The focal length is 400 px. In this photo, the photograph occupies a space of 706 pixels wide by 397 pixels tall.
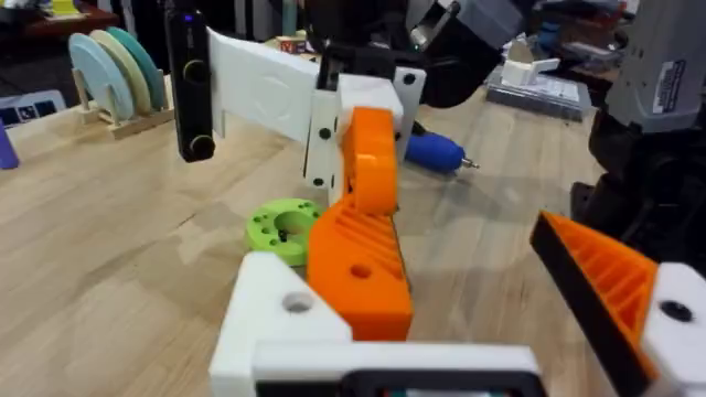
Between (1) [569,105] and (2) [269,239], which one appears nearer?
(2) [269,239]

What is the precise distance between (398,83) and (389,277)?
14.1 centimetres

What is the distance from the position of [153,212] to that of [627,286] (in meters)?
0.415

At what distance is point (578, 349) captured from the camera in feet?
1.133

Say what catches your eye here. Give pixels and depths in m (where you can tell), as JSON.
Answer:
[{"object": "bare white holder", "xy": [276, 320], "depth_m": 0.126}, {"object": "blue screwdriver", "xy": [435, 149], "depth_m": 0.533}, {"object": "green ring", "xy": [280, 225]}]

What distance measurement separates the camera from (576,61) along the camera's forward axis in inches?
48.14

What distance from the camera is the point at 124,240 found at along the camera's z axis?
386mm

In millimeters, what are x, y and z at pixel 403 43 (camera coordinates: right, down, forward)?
(46, -138, 349)

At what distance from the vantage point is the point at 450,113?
735 millimetres

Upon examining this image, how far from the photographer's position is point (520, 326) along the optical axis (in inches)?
14.07

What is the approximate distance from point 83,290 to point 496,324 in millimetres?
355

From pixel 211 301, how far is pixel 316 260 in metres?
0.221

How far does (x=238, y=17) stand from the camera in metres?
2.632

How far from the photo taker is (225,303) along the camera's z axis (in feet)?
1.119

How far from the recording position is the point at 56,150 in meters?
0.500

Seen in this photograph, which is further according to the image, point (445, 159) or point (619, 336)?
point (445, 159)

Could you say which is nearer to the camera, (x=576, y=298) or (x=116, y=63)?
(x=576, y=298)

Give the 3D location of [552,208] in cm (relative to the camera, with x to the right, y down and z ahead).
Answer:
(25.9, 0.8, 51.5)
